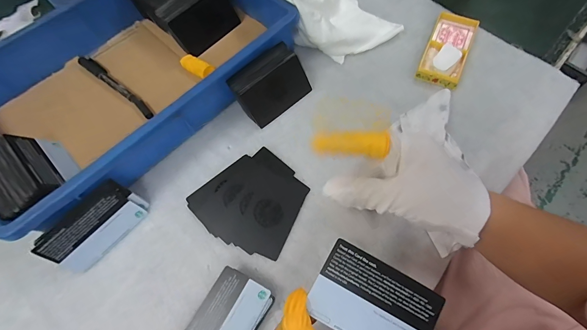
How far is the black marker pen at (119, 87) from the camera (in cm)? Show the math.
Opposite edges: (80, 57), (153, 116)
True span across the view ≈ 12.2 cm
Span in pixels = √((153 - 80)² + (116 - 57)²) = 94 px
Focal length ≈ 300 px
Distance from the camera = focal length × true span / span in pixels = 300 × 12.2 / 94 = 38.9 cm
